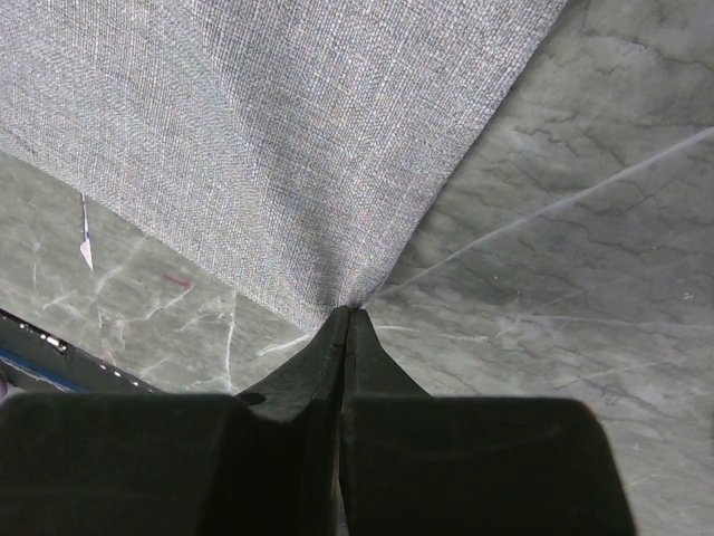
[INFO] point (x=646, y=221) distance from lens: 122 millimeters
[INFO] 3D distance between point (x=228, y=249) and point (x=551, y=231): 122 millimeters
[INFO] point (x=696, y=73) → point (x=123, y=373) length: 337 millimeters
[INFO] larger camera distance point (x=228, y=249) or point (x=696, y=73): point (x=228, y=249)
